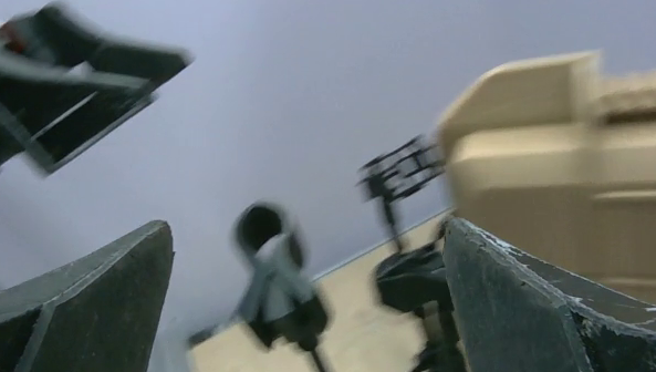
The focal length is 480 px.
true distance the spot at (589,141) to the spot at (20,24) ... 37.4 centimeters
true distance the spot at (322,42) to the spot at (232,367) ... 51.5 centimeters
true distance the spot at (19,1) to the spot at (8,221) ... 30.8 centimeters
